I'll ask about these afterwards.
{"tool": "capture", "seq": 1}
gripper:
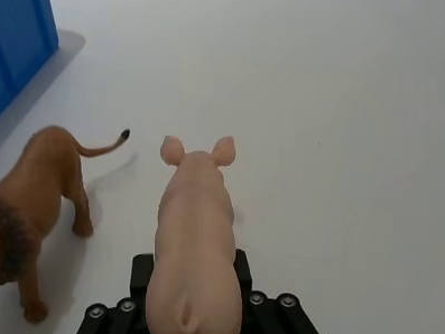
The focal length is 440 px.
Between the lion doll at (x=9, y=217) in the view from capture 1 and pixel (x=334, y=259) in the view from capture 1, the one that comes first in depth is the lion doll at (x=9, y=217) in the view from capture 1.
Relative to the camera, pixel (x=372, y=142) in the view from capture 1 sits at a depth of 25.4 cm.
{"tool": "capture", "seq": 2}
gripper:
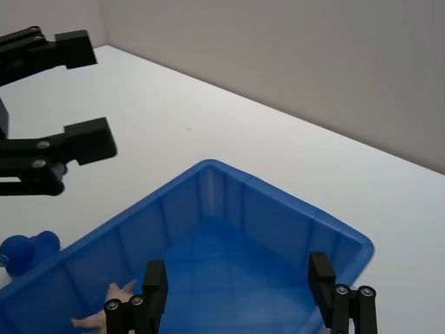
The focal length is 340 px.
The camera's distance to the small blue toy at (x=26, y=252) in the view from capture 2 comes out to 30.2 cm.
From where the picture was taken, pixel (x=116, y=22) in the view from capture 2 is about 78.6 cm away.
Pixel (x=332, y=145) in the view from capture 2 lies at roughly 48.0 cm from the camera.
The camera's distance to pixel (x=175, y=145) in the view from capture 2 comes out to 48.9 cm.
